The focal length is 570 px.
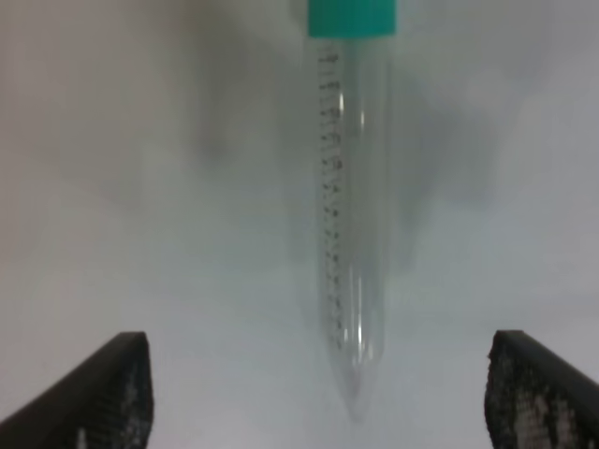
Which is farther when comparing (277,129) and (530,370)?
(277,129)

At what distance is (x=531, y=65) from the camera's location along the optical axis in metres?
0.15

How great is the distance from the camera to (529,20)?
0.15 meters

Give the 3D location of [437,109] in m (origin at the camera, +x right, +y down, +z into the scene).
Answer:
(0.037, -0.032, 0.157)

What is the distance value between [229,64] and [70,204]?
0.06 m

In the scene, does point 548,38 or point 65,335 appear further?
point 65,335

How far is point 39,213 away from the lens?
0.17 meters

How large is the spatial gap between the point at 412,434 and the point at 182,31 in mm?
140

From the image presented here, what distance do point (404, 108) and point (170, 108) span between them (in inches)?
2.54

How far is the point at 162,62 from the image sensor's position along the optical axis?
15.3 cm

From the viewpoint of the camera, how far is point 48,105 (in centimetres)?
15.7

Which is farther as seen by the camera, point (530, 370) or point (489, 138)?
point (489, 138)

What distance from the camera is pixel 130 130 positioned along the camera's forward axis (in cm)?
16.0

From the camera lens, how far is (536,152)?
159 mm

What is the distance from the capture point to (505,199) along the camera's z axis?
163mm

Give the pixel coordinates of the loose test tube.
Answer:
(355, 207)

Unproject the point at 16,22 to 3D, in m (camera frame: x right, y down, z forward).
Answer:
(-0.075, -0.053, 0.151)

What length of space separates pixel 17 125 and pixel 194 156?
4.9 cm
